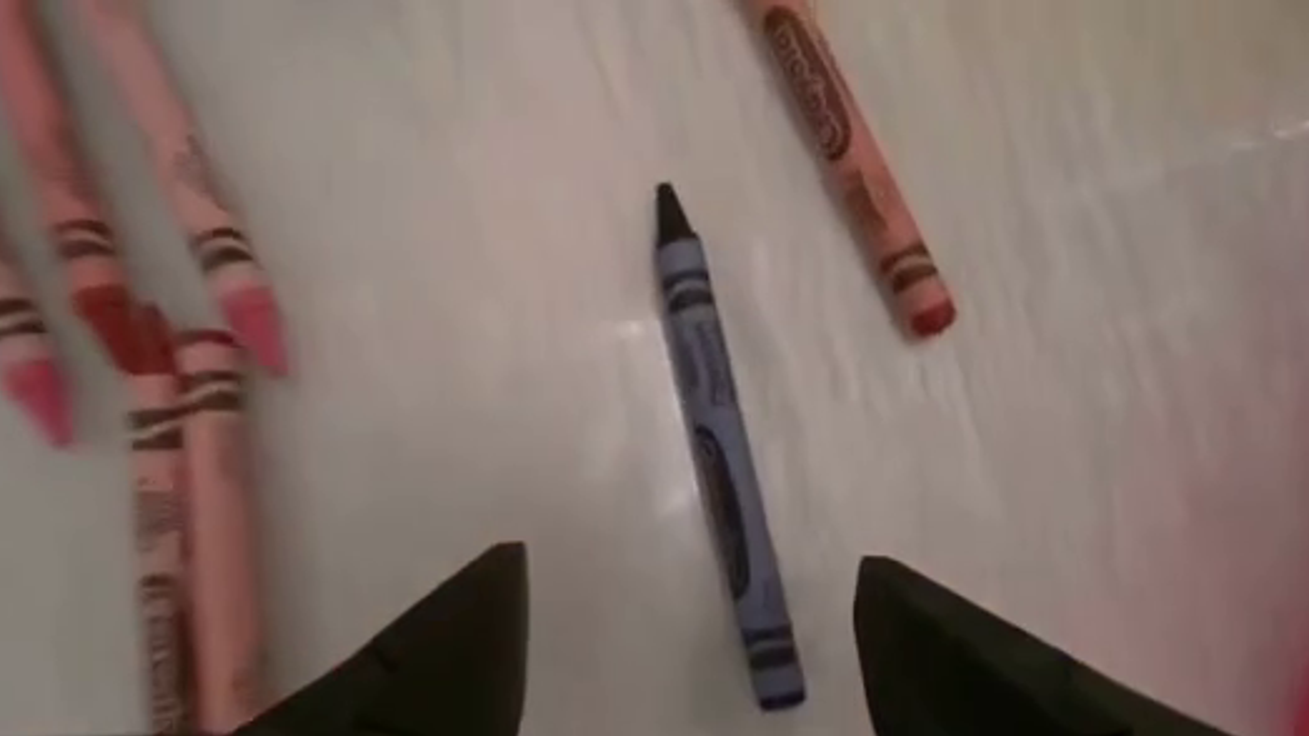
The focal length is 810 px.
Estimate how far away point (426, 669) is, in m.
0.069
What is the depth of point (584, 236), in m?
0.162
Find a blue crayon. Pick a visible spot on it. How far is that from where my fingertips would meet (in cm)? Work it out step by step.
Where the fingertips would meet: pixel (699, 592), depth ≈ 10.9 cm
Blue crayon: pixel (719, 451), depth ≈ 15.5 cm
Ahead = object depth - fingertip depth = 15.5 - 10.9 = 4.6 cm
Right of the fingertips ≈ 0.8 cm
Down from the fingertips ≈ -1.9 cm
Straight-line distance = sqrt(ahead^2 + right^2 + down^2) = sqrt(4.6^2 + 0.8^2 + (-1.9)^2) = 5.0 cm
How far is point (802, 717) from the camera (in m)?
0.157
